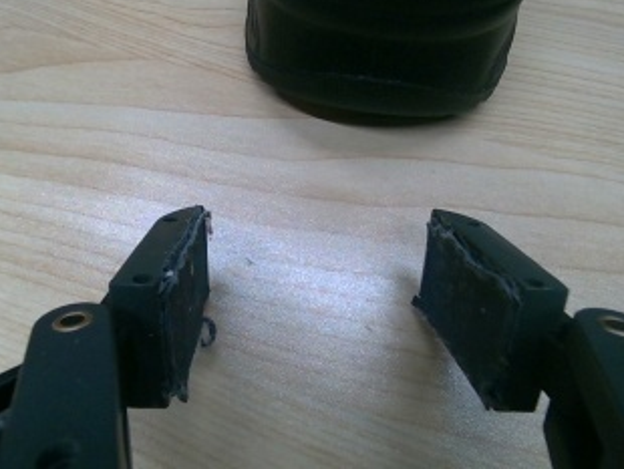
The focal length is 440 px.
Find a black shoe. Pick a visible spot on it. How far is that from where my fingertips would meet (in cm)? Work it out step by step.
Where the fingertips would meet: pixel (315, 260), depth ≈ 11.2 cm
Black shoe: pixel (383, 51), depth ≈ 11.6 cm
Ahead = object depth − fingertip depth = 11.6 − 11.2 = 0.4 cm
Right of the fingertips ≈ 1.9 cm
Down from the fingertips ≈ -5.6 cm
Straight-line distance = √(ahead² + right² + down²) = √(0.4² + 1.9² + (-5.6)²) = 5.9 cm
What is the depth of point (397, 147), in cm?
13.3
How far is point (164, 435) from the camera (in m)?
0.09
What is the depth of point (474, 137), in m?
0.14
